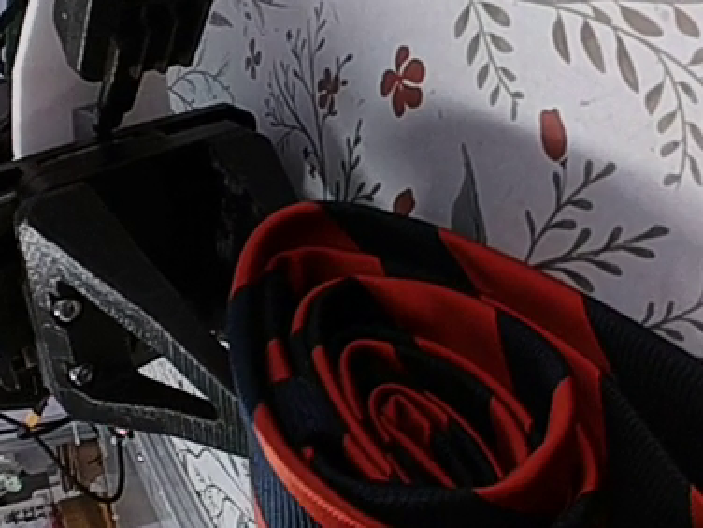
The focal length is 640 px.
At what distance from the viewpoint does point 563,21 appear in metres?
0.103

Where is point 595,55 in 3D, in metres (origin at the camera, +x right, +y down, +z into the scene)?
(0.041, -0.035, 0.098)

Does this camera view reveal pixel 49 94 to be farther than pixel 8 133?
No

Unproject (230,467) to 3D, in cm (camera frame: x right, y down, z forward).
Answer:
(-6.1, 9.9, 30.2)

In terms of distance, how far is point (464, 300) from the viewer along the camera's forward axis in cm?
10.8

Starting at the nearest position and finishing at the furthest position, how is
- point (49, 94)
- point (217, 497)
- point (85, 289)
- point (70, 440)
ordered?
point (85, 289)
point (49, 94)
point (217, 497)
point (70, 440)

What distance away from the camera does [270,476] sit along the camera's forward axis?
87 millimetres

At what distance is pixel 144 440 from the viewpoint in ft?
1.647

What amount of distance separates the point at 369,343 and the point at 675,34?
0.229 ft

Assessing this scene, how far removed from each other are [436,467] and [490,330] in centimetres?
2.7

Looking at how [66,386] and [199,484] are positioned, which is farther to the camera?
[199,484]

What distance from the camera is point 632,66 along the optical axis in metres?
0.092

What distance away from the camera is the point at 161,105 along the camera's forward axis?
18.8cm

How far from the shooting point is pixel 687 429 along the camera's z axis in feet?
0.273

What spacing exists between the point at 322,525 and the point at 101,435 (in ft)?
2.743

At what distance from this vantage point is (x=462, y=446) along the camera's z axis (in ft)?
0.302

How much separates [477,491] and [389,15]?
11.3 cm

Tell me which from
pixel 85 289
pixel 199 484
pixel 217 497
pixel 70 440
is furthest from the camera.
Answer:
pixel 70 440

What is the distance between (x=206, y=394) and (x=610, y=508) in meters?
0.080

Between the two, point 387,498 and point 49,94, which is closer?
point 387,498

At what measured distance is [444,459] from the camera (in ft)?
0.298

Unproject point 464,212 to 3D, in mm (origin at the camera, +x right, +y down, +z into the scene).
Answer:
(24, -11, 133)

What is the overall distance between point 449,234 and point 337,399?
0.152 feet
